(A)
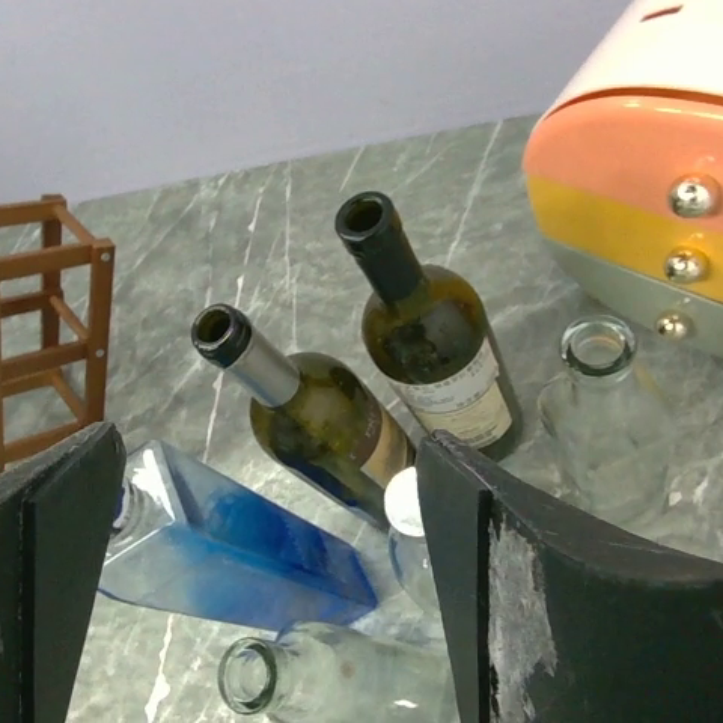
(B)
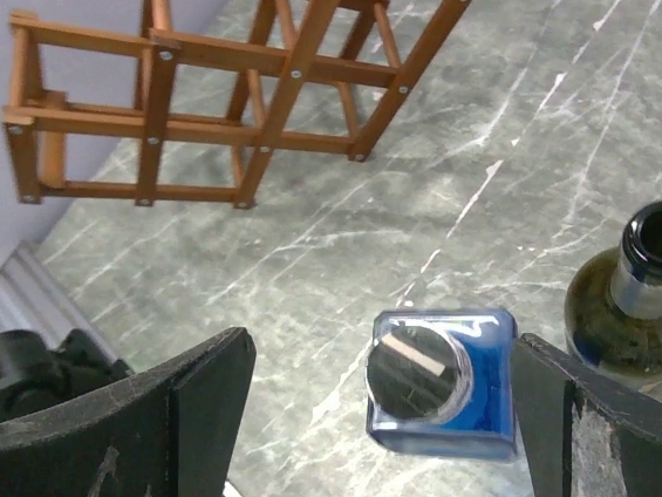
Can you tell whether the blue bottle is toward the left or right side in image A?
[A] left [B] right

[A]

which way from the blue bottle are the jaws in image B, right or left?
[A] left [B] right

[A]

